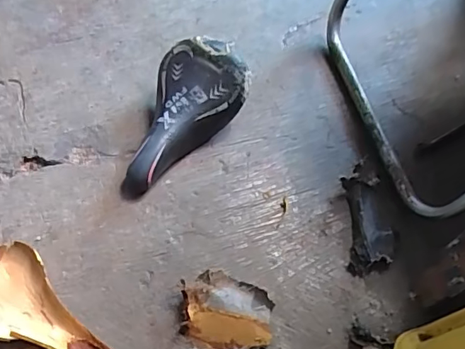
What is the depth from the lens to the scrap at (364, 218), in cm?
66.4
